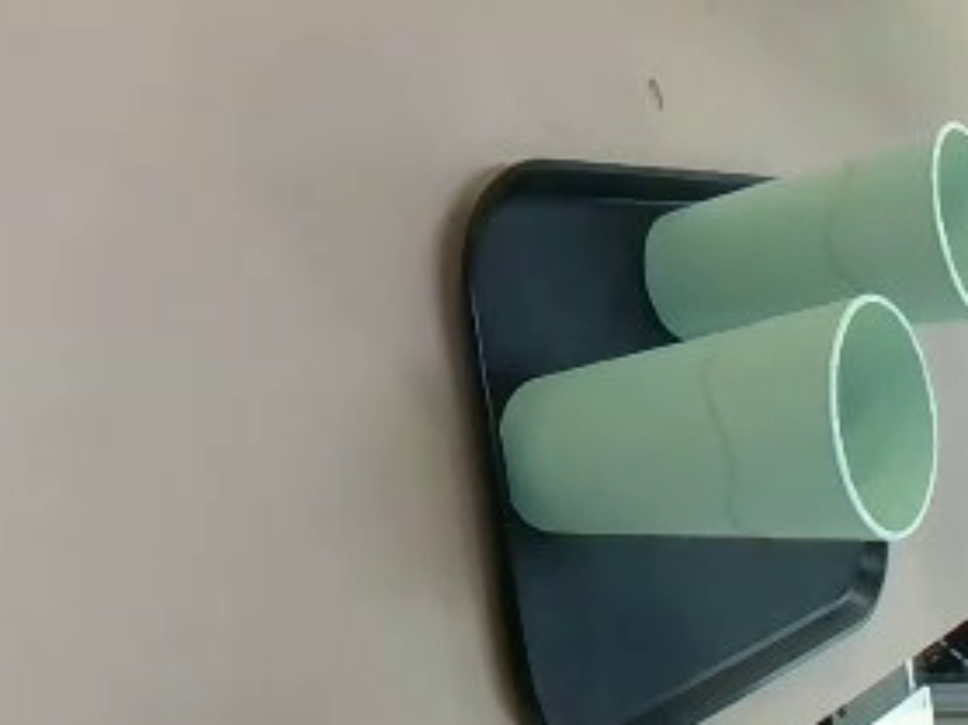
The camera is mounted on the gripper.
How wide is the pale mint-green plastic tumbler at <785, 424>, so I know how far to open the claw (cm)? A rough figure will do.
7 centimeters

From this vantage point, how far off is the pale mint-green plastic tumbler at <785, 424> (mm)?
409 millimeters

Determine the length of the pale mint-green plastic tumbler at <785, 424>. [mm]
169 millimeters

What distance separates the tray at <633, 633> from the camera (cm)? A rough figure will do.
57 centimeters

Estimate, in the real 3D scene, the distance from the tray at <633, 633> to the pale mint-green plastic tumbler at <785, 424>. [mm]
189 millimeters

